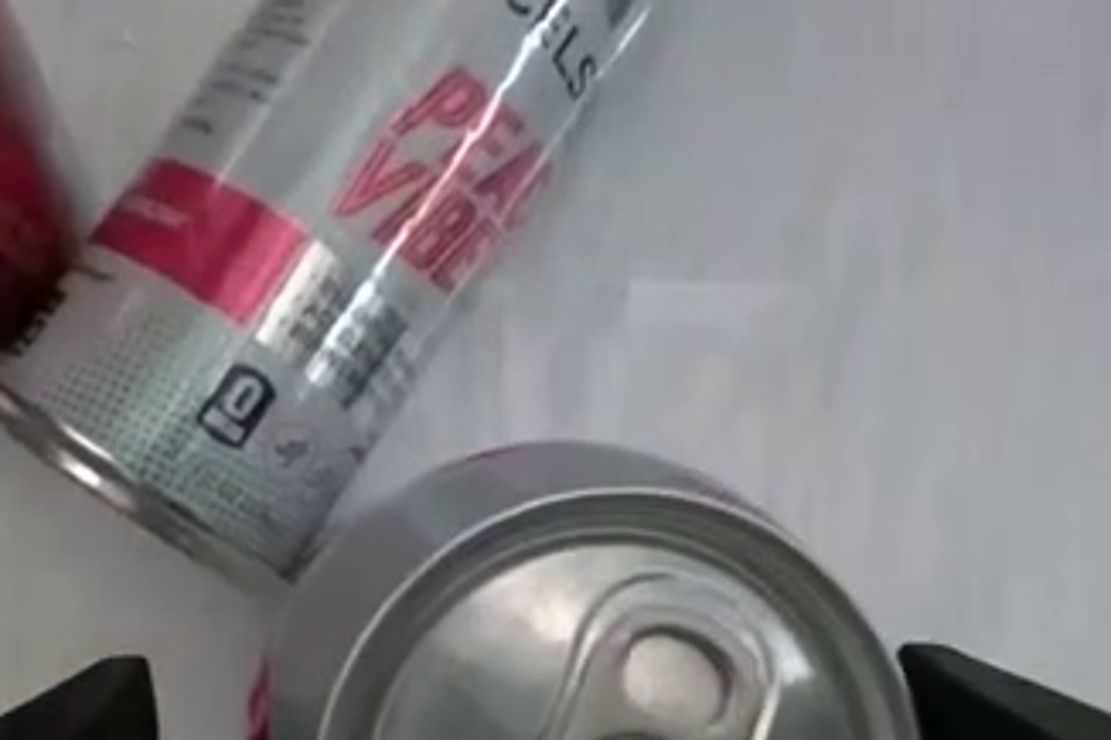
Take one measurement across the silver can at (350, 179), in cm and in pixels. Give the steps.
Real size ≈ 5.0 cm
Opposite edges: (203, 84), (480, 264)
Apparent size = √((480 - 203)² + (264 - 84)²) = 330 px
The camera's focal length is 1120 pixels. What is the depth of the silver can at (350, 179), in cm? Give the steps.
Distance = focal length × real size / apparent size = 1120 × 5.0 / 330 = 17.0 cm
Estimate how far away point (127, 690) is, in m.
0.097
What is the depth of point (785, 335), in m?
0.226
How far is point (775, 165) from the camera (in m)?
0.230
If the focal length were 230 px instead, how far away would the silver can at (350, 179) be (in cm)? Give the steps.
Distance = focal length × real size / apparent size = 230 × 5.0 / 330 = 3.5 cm
